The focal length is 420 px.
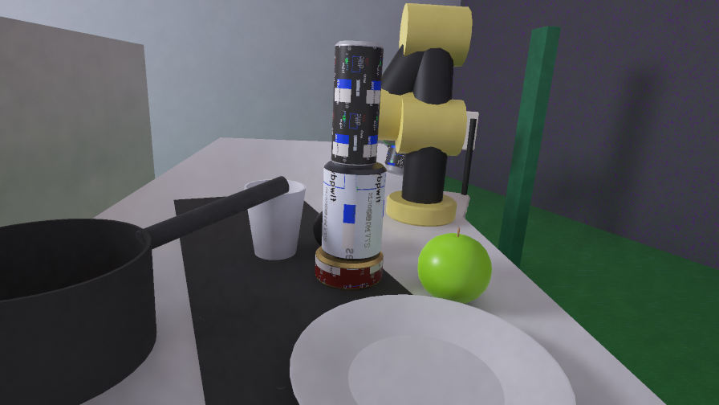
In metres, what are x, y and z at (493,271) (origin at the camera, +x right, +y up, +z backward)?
(0.184, -0.094, -0.576)

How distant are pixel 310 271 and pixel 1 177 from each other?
73.5 centimetres

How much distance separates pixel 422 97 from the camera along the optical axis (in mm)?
719

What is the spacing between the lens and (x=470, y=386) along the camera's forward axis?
34.3 cm

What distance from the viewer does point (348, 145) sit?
1.512 ft

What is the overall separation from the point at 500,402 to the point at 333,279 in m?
0.227

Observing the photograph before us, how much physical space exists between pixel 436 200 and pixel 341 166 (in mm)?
328

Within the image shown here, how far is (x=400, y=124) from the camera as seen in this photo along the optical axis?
734mm

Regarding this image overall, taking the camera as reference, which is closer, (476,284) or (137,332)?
(137,332)

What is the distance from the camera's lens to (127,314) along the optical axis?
33.1 centimetres

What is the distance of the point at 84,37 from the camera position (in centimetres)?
113.7

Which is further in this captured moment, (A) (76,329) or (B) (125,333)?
(B) (125,333)

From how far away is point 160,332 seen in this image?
1.318 feet

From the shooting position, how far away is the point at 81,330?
299 millimetres

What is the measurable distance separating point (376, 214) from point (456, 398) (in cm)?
21.8

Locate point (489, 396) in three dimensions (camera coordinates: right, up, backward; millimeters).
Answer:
(103, -154, -334)
